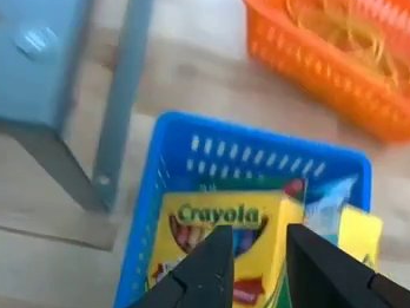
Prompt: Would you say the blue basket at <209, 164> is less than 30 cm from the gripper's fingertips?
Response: yes

